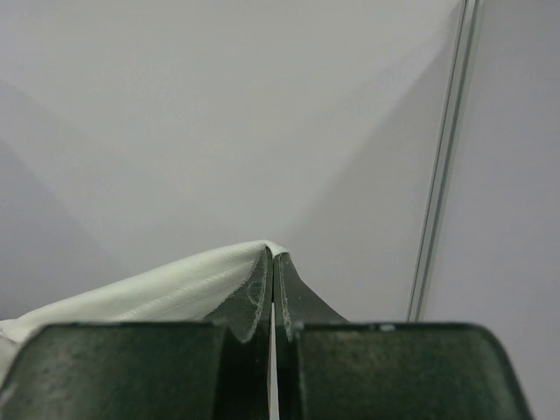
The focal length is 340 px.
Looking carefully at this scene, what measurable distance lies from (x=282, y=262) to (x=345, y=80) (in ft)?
2.046

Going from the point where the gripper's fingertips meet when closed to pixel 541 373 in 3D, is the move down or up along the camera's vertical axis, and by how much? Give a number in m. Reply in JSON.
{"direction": "down", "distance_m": 0.244}

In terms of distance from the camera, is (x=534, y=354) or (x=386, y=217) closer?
(x=534, y=354)

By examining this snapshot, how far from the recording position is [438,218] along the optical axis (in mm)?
749

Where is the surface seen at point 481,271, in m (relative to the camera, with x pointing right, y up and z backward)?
(0.386, -0.116, -0.645)

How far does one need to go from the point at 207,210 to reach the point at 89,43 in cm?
41.4

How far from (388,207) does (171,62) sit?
551mm

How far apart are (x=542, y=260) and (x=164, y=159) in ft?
2.394

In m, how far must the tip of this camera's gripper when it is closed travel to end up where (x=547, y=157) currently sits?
0.572

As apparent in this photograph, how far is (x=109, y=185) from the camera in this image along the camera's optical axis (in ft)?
2.560

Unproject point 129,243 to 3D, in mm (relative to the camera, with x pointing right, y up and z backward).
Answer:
(-363, -80, -828)

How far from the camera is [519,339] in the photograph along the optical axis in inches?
22.67

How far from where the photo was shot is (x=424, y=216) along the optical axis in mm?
766

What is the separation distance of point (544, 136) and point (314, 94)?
39.4 centimetres

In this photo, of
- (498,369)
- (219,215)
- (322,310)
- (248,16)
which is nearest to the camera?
(498,369)

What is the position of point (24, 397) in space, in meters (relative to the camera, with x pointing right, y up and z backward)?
(-0.022, -0.016, -0.030)

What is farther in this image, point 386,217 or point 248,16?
point 386,217

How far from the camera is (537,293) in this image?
1.793ft

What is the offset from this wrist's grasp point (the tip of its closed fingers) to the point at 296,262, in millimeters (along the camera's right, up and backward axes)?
(44, -102, -674)

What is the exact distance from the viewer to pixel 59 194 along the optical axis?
79.4cm

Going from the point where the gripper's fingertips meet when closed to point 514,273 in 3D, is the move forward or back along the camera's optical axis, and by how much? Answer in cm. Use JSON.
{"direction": "forward", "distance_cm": 43.2}

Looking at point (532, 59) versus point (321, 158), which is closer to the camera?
point (532, 59)

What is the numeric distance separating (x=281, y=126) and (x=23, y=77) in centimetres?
55.0

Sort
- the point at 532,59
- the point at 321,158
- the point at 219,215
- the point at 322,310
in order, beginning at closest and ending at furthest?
the point at 322,310 < the point at 532,59 < the point at 321,158 < the point at 219,215

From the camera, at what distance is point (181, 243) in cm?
82.2

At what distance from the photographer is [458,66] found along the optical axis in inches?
24.55

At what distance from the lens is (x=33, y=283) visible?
2.884 ft
